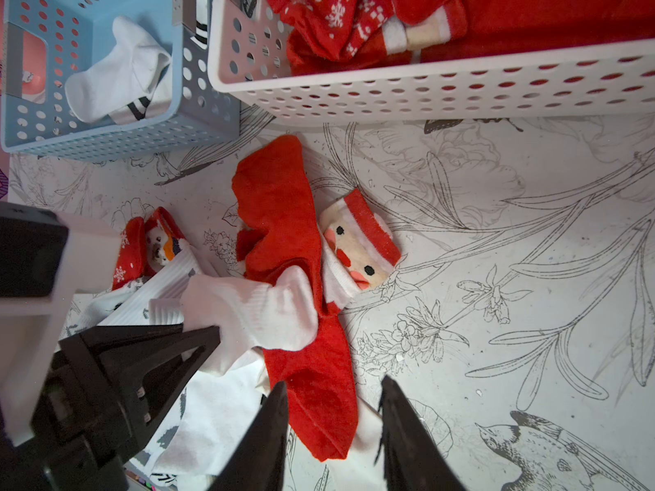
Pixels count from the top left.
To point the jaws dead-on at the white basket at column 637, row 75, how much should they move horizontally and vertically in the gripper frame (inches)? No need to be exact.
Answer:
6 inches to the right, 4 inches up
Gripper needs to face the white sock at column 121, row 79. What's the shift across and up/down (inches)? No need to be exact.
Answer:
11 inches to the left, 4 inches up
Tool tip moves 20 inches along its heading. Still short of the white sock at column 121, row 79 afterwards?
Answer:
no
Ignoring left-right and up-down, how far ahead of the fingers along the tool axis is the white basket (inches)? No need to be exact.
Answer:
about 3 inches
